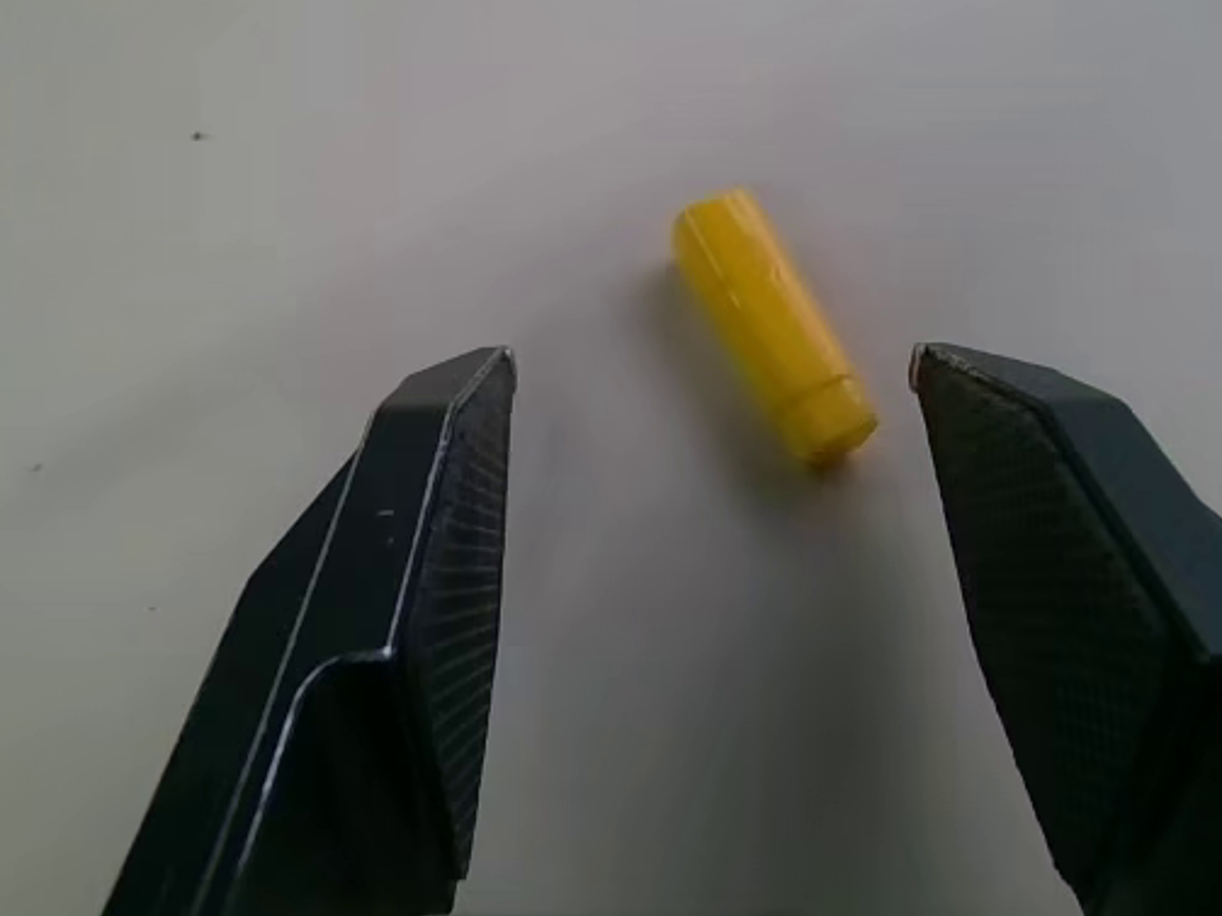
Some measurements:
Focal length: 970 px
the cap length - 4 cm
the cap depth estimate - 11 cm
